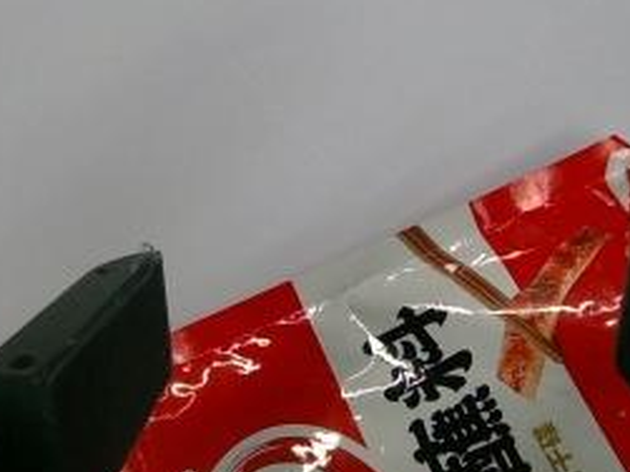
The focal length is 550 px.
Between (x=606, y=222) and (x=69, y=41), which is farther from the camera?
(x=69, y=41)

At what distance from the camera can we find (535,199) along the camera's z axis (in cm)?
16.0

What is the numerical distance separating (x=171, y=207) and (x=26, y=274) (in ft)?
0.171

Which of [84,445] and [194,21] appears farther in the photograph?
[194,21]

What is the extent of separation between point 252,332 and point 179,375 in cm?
2.4

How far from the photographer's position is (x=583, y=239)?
0.150 metres

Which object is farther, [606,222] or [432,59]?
[432,59]

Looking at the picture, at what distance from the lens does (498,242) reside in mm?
157

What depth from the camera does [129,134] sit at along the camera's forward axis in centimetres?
19.7

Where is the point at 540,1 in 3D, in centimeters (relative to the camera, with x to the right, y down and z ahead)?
(8.6, -8.9, 20.4)

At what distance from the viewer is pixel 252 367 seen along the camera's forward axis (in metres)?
0.157

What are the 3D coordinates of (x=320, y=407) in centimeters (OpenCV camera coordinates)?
(0.1, 4.8, 15.3)

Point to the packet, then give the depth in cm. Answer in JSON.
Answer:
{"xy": [455, 435], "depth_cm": 14.6}

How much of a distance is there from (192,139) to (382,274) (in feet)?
0.278

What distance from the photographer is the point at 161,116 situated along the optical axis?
0.652ft

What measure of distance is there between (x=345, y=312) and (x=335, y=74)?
9.1cm

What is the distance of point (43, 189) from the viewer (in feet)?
0.630

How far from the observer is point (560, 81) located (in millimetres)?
191
